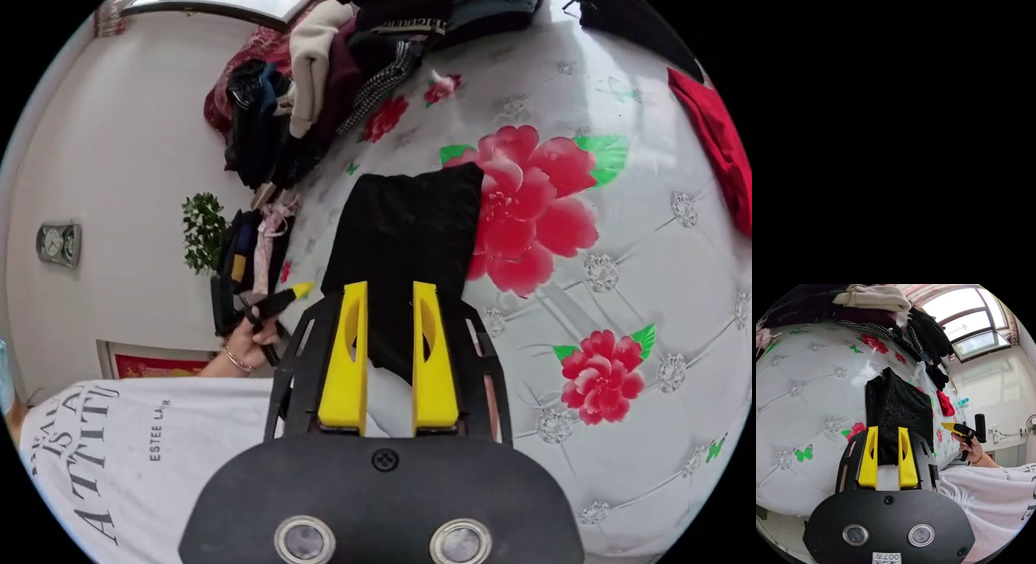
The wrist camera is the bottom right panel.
The vector from the red garment near 946,403 to the spot at 836,452 has a length of 69.4 cm.
The red garment near 946,403 appears at a camera distance of 61.5 cm.
In this image, the depth of the spot at 883,383 is roughly 25.8 cm.
Of the two, the spot at 971,408 and the spot at 855,457, the one nearest the camera is the spot at 855,457.
The photo places the spot at 859,452 at a depth of 7.8 cm.
The spot at 836,452 sits 14.6 cm from the camera.
From where the picture was taken, the spot at 932,363 is about 52.5 cm away.
The range from the camera to the spot at 821,431 is 13.6 cm.
